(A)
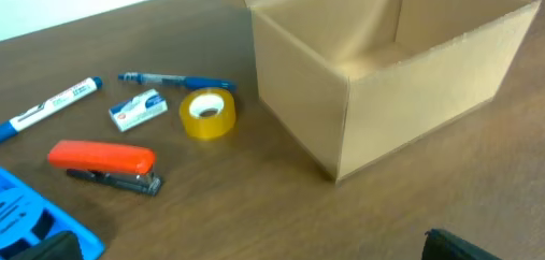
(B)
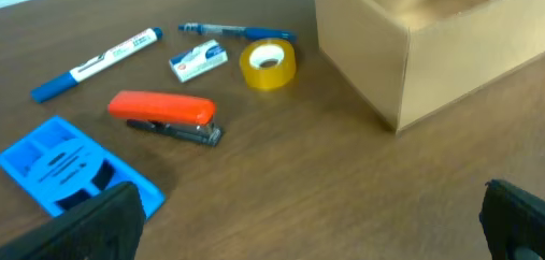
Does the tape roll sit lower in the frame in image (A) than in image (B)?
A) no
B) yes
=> B
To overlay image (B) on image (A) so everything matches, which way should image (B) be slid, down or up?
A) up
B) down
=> B
